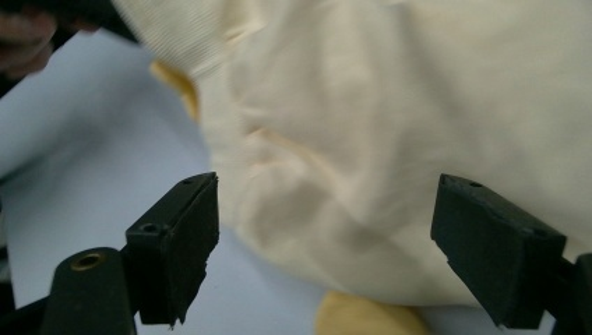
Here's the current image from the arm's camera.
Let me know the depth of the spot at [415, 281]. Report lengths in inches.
I'd say 4.2 in.

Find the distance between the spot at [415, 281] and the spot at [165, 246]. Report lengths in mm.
Around 85 mm, point to point.

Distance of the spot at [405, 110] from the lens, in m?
It's roughly 0.113 m from the lens.

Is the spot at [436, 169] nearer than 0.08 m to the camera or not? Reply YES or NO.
NO

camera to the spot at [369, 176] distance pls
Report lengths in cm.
It's 11.7 cm away.

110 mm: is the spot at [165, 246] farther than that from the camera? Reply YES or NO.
NO

